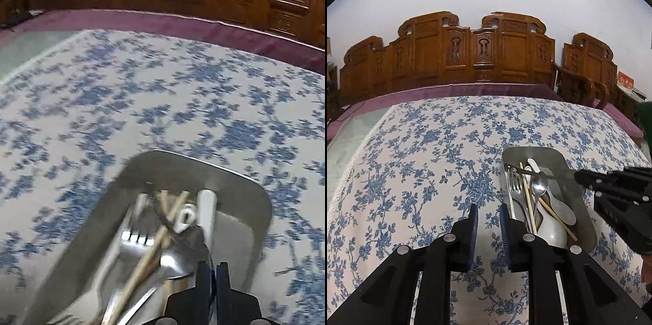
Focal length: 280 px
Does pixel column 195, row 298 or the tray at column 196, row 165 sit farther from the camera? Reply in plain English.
The tray at column 196, row 165 is further away.
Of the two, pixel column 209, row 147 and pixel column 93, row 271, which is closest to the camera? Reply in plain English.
It's pixel column 93, row 271.
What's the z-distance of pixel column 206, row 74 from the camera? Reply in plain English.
The depth is 45 cm.
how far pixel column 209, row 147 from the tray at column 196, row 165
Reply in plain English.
Approximately 10 cm.
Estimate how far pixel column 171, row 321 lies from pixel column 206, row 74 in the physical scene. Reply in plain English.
My estimate is 43 cm.
